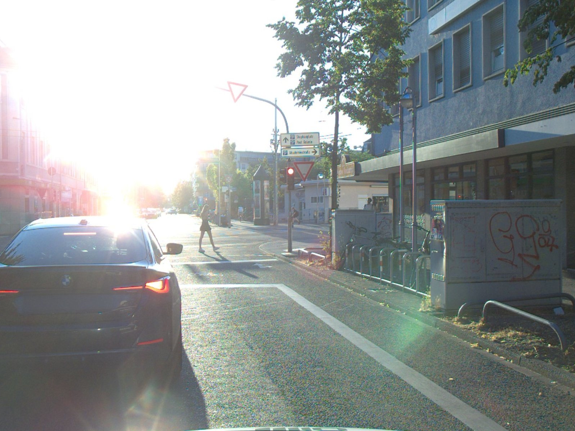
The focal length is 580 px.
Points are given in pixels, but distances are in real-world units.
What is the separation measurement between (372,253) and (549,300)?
6.39m

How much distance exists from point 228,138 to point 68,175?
1690 centimetres

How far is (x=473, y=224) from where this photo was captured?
29.4ft

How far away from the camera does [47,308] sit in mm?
4478

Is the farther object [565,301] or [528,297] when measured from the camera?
[565,301]

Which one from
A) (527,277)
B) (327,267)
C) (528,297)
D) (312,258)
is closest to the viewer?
(528,297)

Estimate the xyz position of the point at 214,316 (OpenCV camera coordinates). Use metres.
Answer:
(-1.09, 1.43, 8.61)

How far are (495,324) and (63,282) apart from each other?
221 inches

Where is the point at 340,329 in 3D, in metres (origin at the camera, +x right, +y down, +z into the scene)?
(0.71, 1.46, 7.79)

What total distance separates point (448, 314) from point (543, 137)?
5263 mm

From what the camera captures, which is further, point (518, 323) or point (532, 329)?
point (518, 323)

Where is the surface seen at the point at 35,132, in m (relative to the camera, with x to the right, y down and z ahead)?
(-19.75, -6.18, 44.79)

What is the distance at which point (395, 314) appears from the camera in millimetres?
9033

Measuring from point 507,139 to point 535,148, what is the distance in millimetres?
1428

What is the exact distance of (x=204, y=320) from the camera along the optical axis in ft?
27.2

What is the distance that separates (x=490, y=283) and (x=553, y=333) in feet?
7.20

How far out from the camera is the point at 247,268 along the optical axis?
1605 cm

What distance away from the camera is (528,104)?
1500 centimetres

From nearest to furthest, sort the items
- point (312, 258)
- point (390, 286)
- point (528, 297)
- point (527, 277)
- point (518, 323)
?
1. point (518, 323)
2. point (528, 297)
3. point (527, 277)
4. point (390, 286)
5. point (312, 258)

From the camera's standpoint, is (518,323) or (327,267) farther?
(327,267)

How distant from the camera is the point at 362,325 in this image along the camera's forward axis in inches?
318

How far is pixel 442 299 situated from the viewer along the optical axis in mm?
9093

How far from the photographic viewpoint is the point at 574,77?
750 cm
